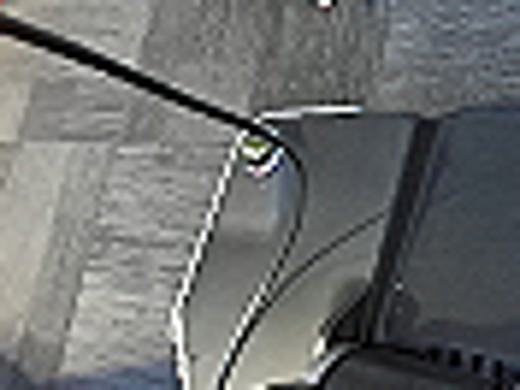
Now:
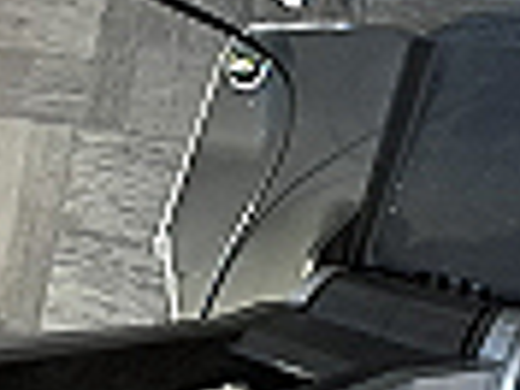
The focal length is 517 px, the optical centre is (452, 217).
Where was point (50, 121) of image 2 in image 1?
[88, 140]
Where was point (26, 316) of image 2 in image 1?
[56, 328]
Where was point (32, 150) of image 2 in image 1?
[71, 169]
